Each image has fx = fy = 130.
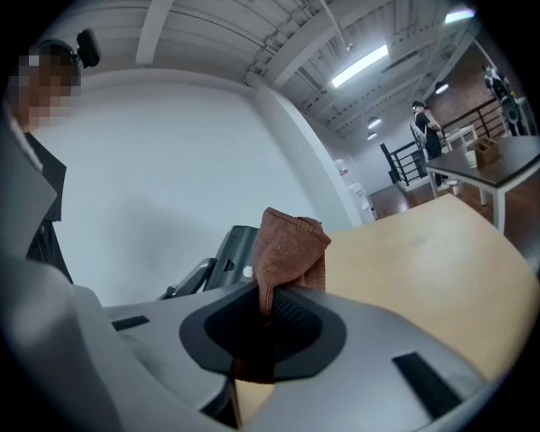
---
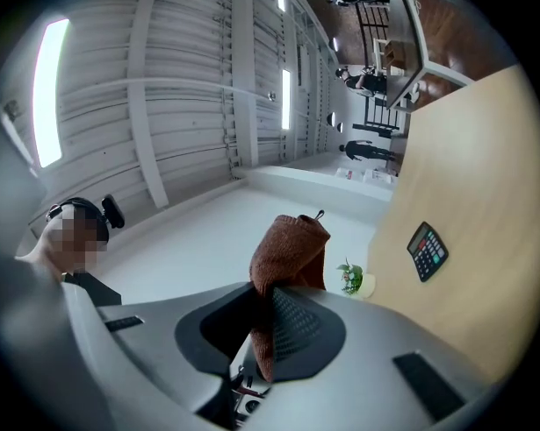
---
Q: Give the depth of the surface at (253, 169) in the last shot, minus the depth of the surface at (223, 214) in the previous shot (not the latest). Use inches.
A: 56.4 in
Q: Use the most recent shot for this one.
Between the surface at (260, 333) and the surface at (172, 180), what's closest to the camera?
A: the surface at (260, 333)
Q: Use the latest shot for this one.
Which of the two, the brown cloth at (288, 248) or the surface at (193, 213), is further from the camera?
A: the surface at (193, 213)
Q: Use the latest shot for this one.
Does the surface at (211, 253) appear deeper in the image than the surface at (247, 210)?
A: nope
